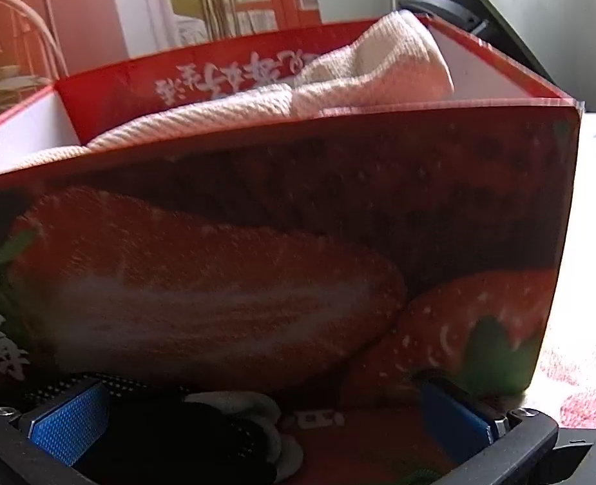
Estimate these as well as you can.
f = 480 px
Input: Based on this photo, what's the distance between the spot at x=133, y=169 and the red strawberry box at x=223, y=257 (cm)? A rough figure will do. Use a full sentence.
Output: The distance of the spot at x=133, y=169 from the red strawberry box at x=223, y=257 is about 4 centimeters.
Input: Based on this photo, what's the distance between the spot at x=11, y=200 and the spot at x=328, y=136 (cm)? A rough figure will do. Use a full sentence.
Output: The distance of the spot at x=11, y=200 from the spot at x=328, y=136 is about 12 centimeters.
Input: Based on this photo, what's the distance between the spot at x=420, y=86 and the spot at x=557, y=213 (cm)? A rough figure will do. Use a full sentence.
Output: The distance of the spot at x=420, y=86 from the spot at x=557, y=213 is about 8 centimeters.
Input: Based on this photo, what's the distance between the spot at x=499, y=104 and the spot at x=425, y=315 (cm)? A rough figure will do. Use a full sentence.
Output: The distance of the spot at x=499, y=104 from the spot at x=425, y=315 is about 8 centimeters.
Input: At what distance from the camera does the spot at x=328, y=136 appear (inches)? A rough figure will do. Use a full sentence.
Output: In camera coordinates, the spot at x=328, y=136 has a depth of 5 inches.
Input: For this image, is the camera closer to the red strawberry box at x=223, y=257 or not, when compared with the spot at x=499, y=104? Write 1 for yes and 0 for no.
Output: 0
